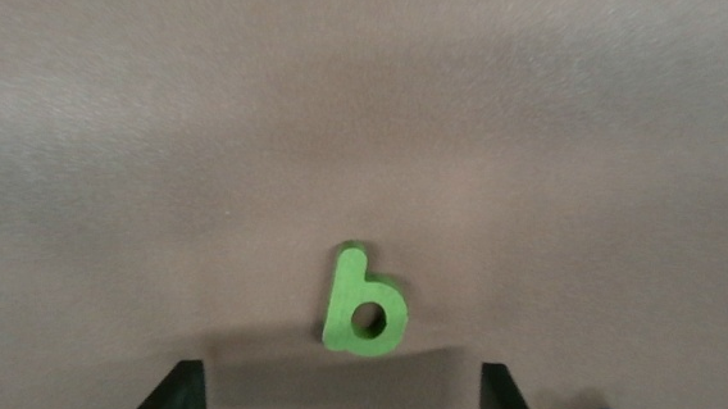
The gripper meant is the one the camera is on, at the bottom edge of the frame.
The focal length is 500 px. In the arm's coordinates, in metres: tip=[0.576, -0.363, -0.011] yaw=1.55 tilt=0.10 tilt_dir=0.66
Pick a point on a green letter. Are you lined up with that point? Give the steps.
Green letter: pixel (363, 305)
Where the gripper would land: (342, 393)
Error right in the picture ≈ 0.007 m
Error up in the picture ≈ 0.032 m
Picture right, in the arm's axes = (cos(yaw), sin(yaw)) = (cos(1.55), sin(1.55)) = (0.021, 1.000)
Picture up, in the arm's axes = (-sin(yaw), cos(yaw)) = (-1.000, 0.021)
Move = error right × picture right + error up × picture up = 0.007 × (0.021, 1.000) + 0.032 × (-1.000, 0.021) = (-0.032, 0.008) m
Goal = tip + move = (0.576, -0.363) + (-0.032, 0.008) = (0.544, -0.355) m
Length of the move = √((-0.032)² + 0.008²) = 0.033 m
Lined up (within 0.02 m)? 0.033 ≥ 0.02, so no
